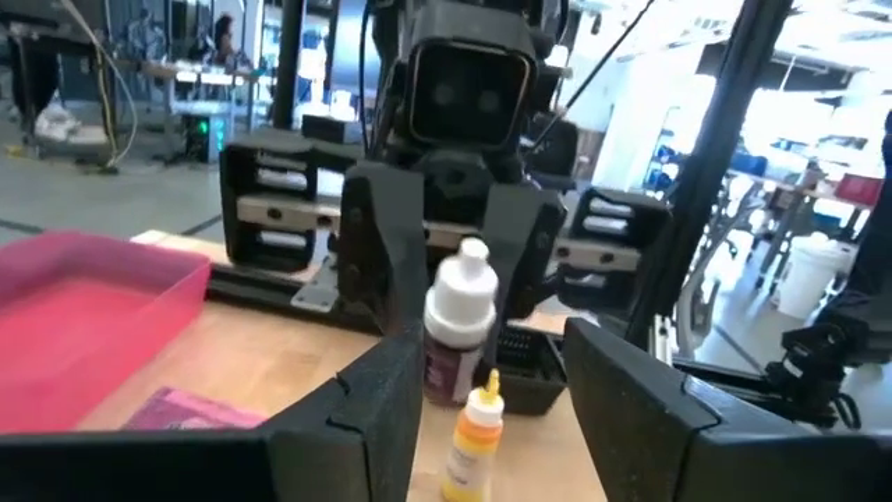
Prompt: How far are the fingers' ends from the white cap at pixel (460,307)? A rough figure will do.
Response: 1 cm

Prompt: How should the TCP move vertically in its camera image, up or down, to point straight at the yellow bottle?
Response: down

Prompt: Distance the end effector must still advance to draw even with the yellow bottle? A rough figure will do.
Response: 17 cm

